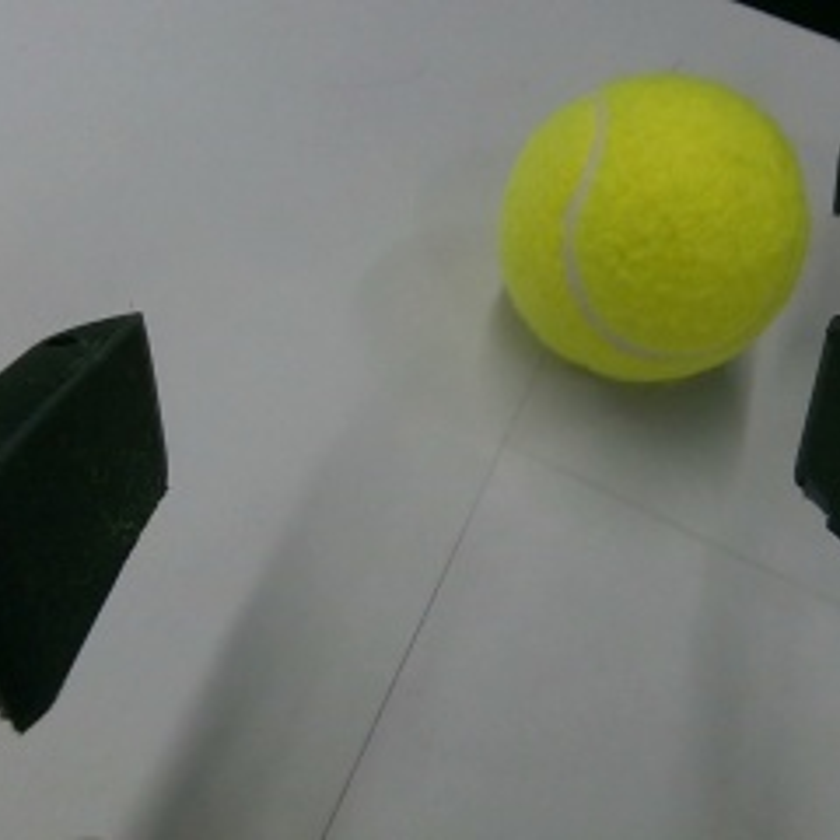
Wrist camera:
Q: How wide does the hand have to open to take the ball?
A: 62 mm
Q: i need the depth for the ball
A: 141 mm
